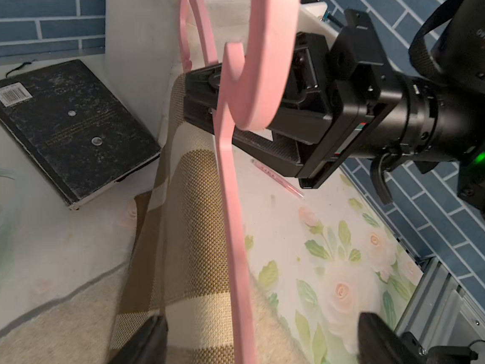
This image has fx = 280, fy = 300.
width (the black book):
0.151 m
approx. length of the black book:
0.219 m
